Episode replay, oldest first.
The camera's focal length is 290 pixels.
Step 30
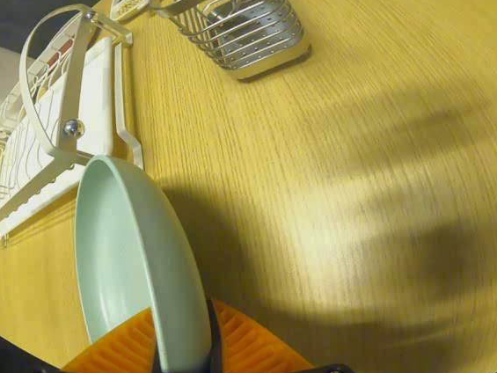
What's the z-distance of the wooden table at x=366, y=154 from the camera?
It's 153 millimetres away.

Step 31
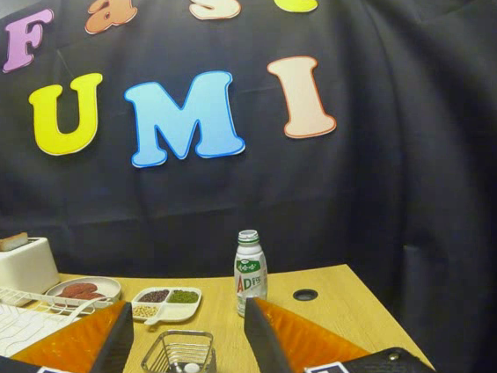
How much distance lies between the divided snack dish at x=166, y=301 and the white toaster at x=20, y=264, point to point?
About 383 millimetres apart.

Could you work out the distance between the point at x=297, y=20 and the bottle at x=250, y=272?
It's about 918 millimetres.

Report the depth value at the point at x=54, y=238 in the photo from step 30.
Roughly 284 millimetres from the viewpoint.

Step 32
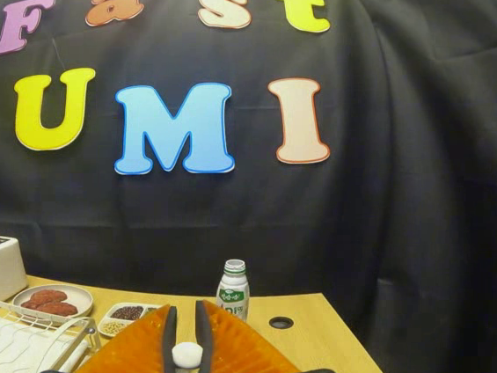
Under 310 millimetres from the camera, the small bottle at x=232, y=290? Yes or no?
no

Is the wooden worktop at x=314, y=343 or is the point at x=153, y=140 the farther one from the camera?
The point at x=153, y=140.

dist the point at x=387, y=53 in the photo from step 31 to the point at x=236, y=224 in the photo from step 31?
Somewhere around 825 millimetres.

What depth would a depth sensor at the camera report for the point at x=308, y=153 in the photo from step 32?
Maybe 837 millimetres.

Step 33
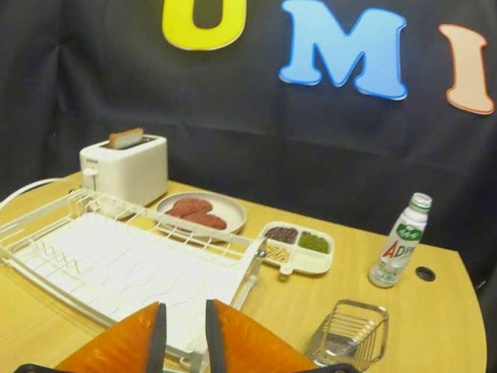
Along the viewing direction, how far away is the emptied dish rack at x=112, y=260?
That's 432 millimetres.

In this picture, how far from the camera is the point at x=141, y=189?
It's 616 millimetres away.

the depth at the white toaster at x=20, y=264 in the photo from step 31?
Somewhere near 511 millimetres.

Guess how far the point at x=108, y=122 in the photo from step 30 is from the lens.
Its depth is about 250 millimetres.

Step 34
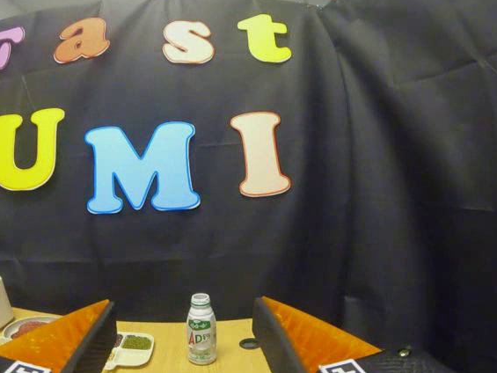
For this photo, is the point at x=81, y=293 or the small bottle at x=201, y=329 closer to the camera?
The small bottle at x=201, y=329 is closer.

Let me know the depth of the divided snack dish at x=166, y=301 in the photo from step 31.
565 millimetres or so.

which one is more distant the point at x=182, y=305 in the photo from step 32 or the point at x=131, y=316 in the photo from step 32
The point at x=182, y=305 in the photo from step 32 is the farther one.

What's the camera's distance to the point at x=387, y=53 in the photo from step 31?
About 793 millimetres from the camera.

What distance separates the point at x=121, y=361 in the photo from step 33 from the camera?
About 75 millimetres.

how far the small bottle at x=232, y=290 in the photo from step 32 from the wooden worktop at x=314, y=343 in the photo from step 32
227 millimetres

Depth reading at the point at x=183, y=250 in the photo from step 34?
819 millimetres from the camera.

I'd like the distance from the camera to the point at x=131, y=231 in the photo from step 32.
About 763 millimetres from the camera.

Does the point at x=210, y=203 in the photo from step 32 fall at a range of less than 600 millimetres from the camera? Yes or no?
no

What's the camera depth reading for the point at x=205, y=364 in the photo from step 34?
495 millimetres from the camera.

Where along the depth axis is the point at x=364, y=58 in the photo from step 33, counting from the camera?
I'd estimate 652 millimetres.

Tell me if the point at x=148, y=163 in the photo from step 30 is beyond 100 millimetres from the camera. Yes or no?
yes

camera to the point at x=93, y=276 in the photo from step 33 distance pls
383 millimetres.

